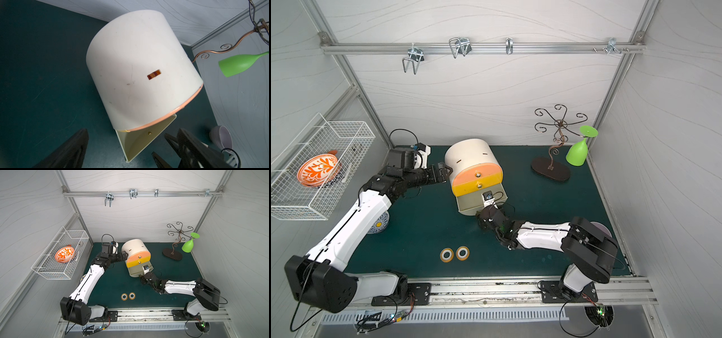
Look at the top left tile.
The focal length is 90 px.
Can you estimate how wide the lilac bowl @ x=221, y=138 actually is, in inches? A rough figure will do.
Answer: About 4 in
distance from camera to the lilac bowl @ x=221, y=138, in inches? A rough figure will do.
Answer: About 19 in
